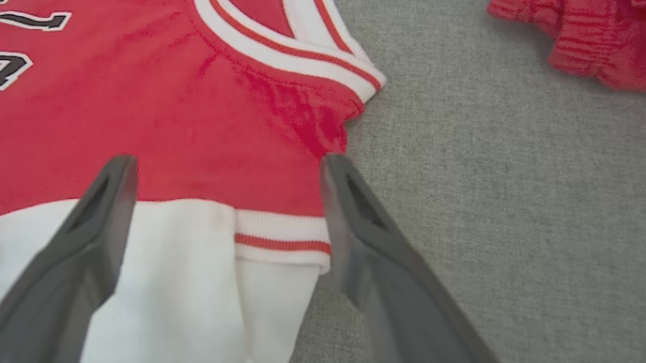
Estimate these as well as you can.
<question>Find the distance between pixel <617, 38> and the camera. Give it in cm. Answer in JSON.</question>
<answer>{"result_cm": 17.2}</answer>
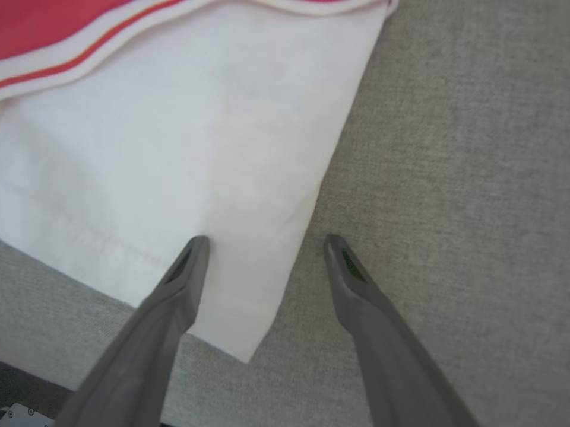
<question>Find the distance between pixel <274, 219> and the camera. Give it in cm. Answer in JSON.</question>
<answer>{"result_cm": 9.8}</answer>
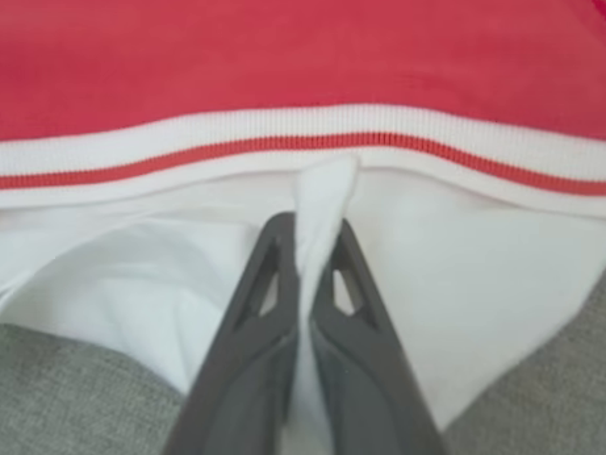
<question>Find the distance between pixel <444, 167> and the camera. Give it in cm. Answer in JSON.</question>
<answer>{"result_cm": 12.7}</answer>
